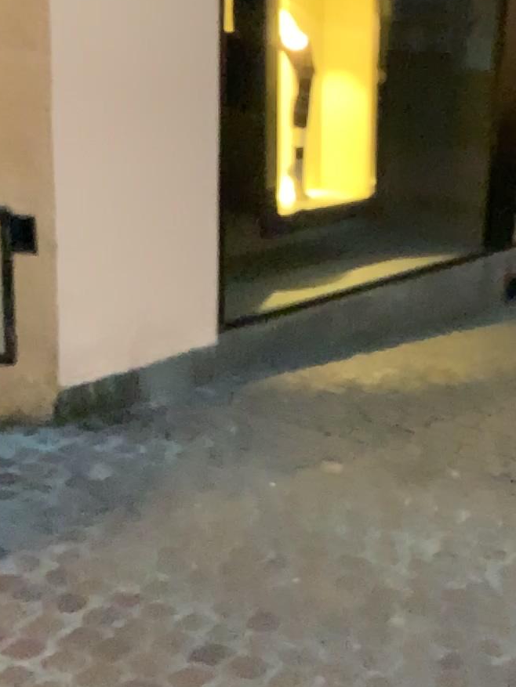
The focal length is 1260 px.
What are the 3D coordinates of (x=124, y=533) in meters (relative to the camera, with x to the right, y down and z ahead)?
(-0.36, 0.53, 3.52)

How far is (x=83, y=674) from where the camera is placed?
9.07 ft

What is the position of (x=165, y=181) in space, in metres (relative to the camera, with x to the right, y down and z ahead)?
(-0.33, -0.58, 4.54)

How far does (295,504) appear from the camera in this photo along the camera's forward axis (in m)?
3.78

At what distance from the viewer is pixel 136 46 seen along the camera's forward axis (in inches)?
170

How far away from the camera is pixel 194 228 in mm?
4705

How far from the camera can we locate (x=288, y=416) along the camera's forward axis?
4.58 metres

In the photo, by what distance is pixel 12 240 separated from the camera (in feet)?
14.1

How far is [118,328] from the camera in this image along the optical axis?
4.59 metres

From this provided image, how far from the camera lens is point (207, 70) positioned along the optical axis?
4.55m

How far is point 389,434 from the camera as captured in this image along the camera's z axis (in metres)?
4.47
